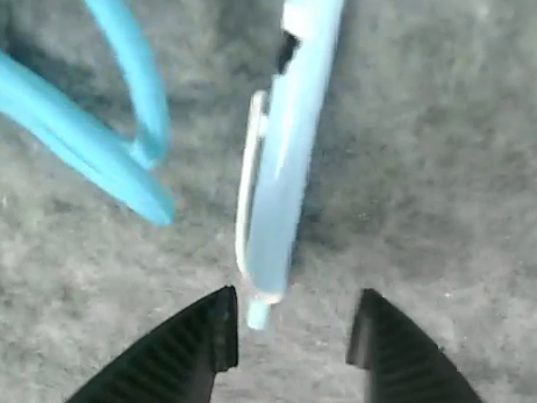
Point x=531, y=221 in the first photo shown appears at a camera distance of 13 cm.
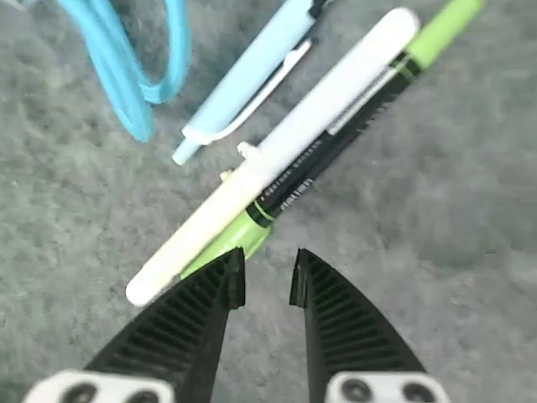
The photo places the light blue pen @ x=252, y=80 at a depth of 12 cm.
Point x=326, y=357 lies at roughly 8 cm from the camera.
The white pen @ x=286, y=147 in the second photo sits 13 cm from the camera.
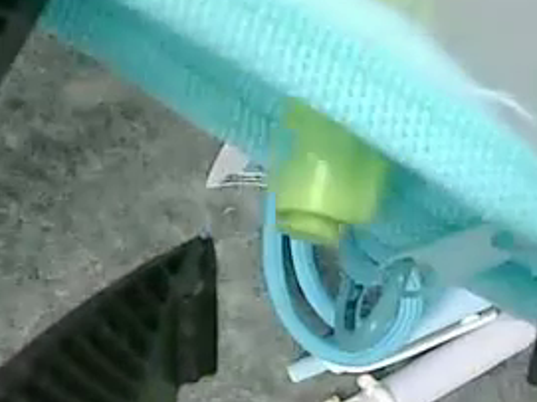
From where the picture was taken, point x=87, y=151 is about 24 cm away.
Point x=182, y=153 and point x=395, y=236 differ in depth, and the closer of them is point x=395, y=236.
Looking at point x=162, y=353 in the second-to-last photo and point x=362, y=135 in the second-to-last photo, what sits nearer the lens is point x=162, y=353 in the second-to-last photo.
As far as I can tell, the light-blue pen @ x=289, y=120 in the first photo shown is 11 cm from the camera.
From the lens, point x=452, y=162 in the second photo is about 14 cm away.
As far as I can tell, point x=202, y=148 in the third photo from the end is 12 cm from the camera.
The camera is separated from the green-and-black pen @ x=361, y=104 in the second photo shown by 12 cm.
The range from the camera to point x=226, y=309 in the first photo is 12 cm.
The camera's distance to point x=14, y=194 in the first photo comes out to 13 cm.
